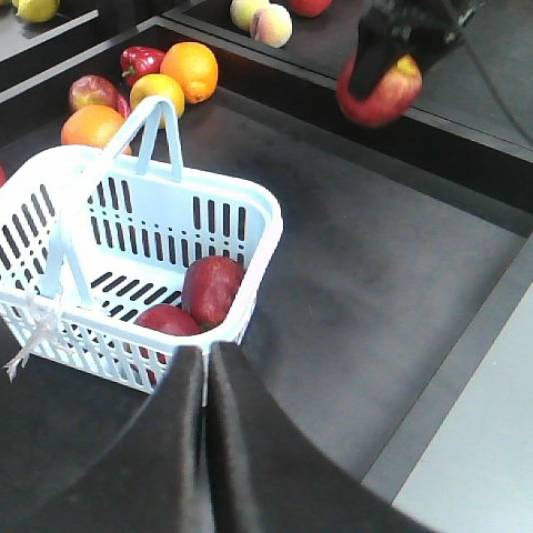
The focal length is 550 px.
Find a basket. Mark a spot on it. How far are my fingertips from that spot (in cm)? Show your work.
Where the fingertips would meet: at (205, 378), depth: about 12.0 cm
Basket: at (90, 235), depth: about 65.0 cm
Forward = object depth - fingertip depth = 65.0 - 12.0 = 53.0 cm
Right of the fingertips: about -13.6 cm
Down from the fingertips: about -3.7 cm
Distance = sqrt(forward^2 + right^2 + down^2) = sqrt(53.0^2 + (-13.6)^2 + (-3.7)^2) = 54.8 cm
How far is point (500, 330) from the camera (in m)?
0.489
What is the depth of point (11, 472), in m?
0.499
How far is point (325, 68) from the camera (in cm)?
83.9
